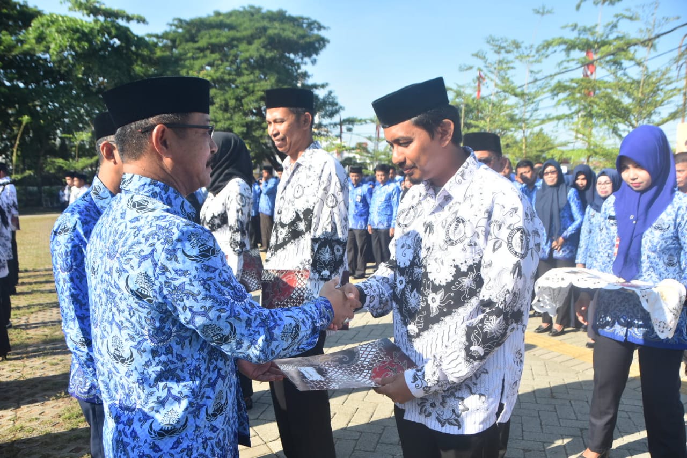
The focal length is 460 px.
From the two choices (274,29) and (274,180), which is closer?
(274,180)

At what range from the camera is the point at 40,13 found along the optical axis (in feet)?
85.7

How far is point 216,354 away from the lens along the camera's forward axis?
1.49 metres

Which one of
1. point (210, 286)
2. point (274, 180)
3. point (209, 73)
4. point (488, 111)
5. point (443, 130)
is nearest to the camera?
point (210, 286)

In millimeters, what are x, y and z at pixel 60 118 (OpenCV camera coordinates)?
(-15646, -6092, 25719)

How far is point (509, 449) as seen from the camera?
3.40 metres

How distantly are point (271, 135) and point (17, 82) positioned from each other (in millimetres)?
28267

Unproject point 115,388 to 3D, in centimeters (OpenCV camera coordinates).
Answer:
(-71, 50, 146)

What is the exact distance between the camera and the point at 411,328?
191 centimetres

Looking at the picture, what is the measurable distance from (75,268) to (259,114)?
34235mm

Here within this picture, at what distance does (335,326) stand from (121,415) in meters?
0.84

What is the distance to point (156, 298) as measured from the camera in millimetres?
1314

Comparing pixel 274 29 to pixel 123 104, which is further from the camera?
pixel 274 29

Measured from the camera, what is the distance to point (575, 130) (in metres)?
19.4

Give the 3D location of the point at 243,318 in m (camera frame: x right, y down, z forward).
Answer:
(-0.29, 0.26, 1.36)

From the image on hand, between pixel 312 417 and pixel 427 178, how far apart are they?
1.65 m

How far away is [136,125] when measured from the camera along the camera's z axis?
58.1 inches

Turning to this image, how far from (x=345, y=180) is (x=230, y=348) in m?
1.78

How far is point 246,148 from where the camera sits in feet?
13.2

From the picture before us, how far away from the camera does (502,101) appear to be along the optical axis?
2647cm

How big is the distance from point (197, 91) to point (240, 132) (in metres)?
33.0

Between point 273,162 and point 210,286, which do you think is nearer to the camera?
point 210,286

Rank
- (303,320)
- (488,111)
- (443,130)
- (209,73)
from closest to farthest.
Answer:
(303,320) → (443,130) → (488,111) → (209,73)
